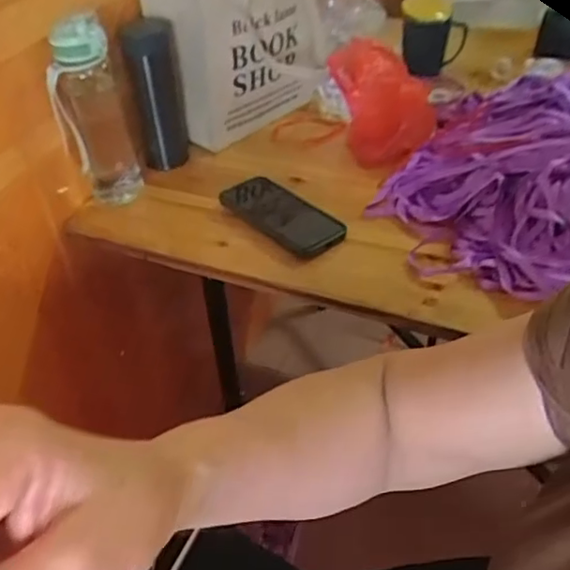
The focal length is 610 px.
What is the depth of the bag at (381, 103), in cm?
83.3
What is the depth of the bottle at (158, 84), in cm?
82.6
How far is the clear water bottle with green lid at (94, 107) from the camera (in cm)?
75.5
